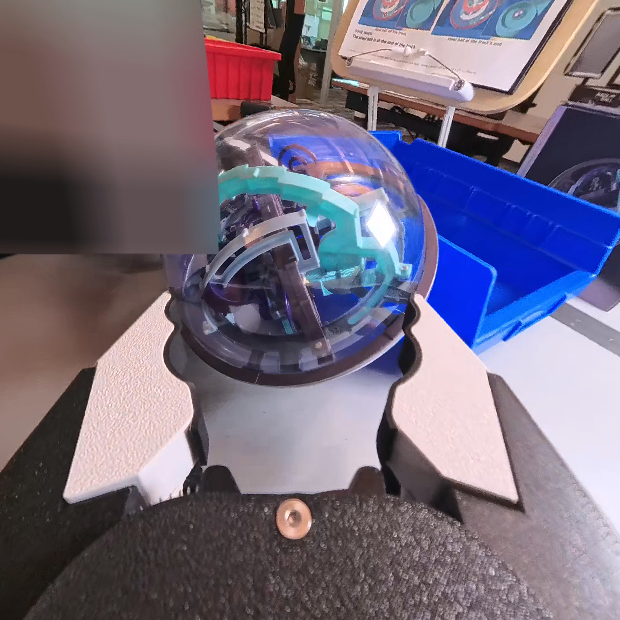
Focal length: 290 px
lens-to-point (39, 343) distance: 7.9 in
additional distance point (423, 114) beyond point (343, 291): 66.4 in
point (310, 227) depth estimate: 4.8 in
camera proximity point (393, 258) vs point (509, 254): point (393, 258)
camera-to-point (555, 114) distance: 13.4 in
